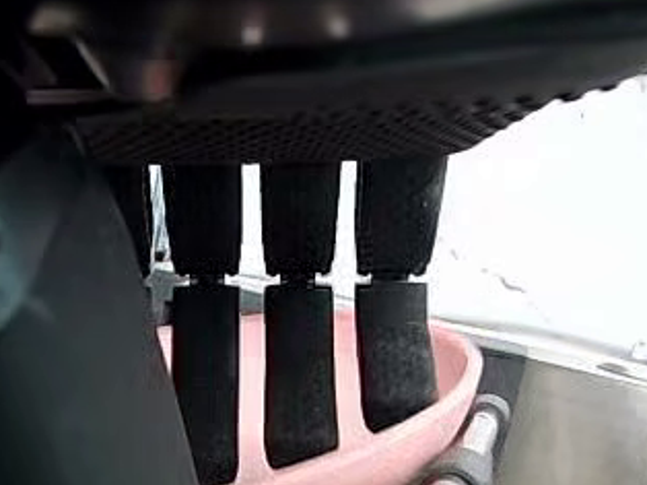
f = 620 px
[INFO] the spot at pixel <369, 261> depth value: 13.5 centimetres
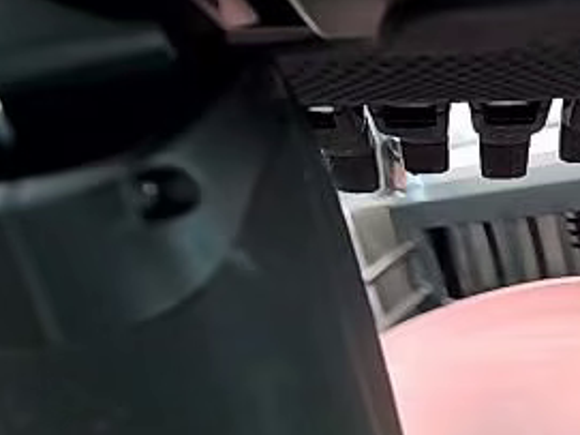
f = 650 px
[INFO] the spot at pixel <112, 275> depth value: 5.2 centimetres
